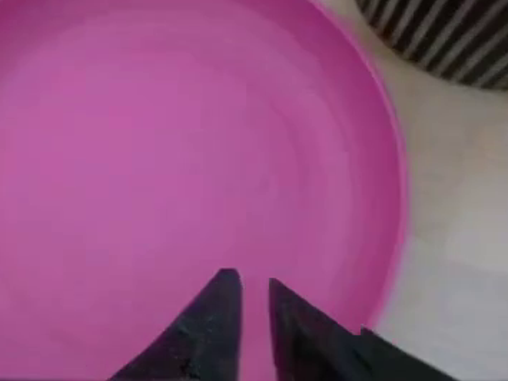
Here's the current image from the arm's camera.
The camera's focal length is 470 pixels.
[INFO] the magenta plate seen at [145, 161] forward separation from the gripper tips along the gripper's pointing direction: 3.4 in
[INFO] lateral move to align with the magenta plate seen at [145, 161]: 1.3 in left
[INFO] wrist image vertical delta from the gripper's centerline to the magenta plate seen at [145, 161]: 0.3 in up
